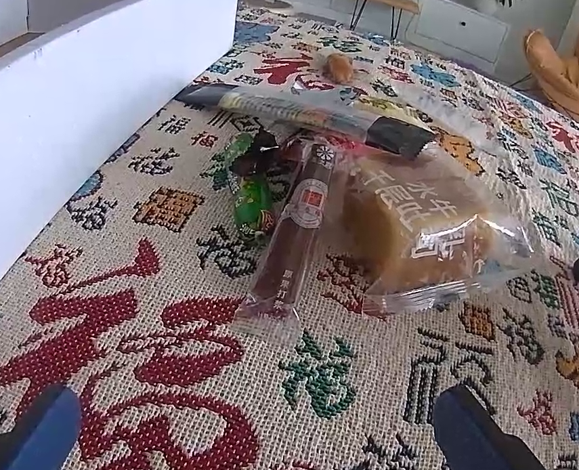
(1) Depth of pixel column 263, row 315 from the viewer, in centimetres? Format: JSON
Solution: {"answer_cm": 19.4}
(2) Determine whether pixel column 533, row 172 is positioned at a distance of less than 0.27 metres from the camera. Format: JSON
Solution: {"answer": false}
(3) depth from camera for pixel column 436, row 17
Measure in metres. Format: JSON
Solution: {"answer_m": 2.356}
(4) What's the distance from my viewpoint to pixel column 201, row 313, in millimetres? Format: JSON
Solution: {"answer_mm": 188}
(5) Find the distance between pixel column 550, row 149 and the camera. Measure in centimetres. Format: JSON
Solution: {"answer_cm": 43.8}
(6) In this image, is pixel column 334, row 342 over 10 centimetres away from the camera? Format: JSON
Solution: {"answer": true}
